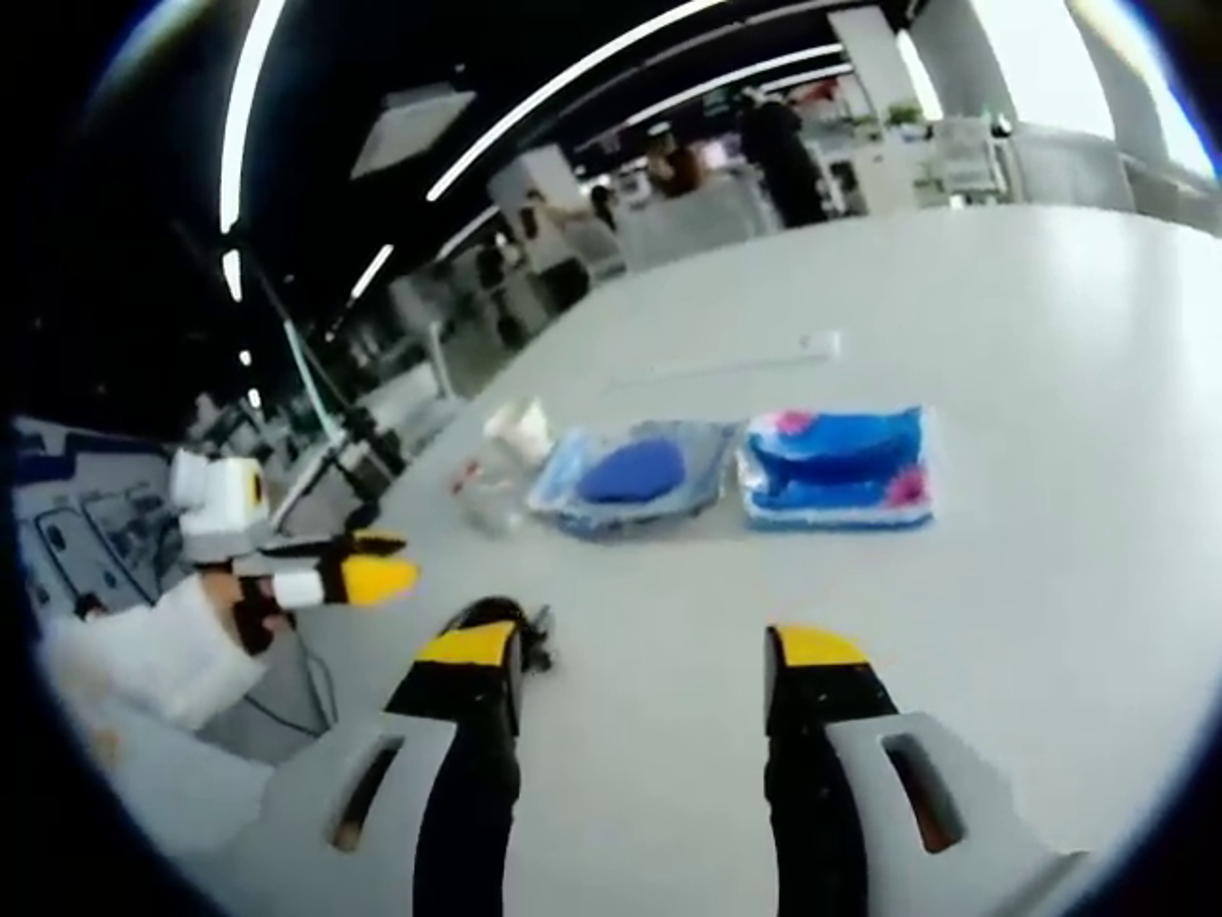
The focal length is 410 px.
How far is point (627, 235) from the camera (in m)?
1.110
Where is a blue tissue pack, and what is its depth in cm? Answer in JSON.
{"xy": [812, 469], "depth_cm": 25.6}
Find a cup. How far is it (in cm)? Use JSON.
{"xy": [516, 428], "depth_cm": 38.5}
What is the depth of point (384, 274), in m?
3.685
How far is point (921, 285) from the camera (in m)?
0.388
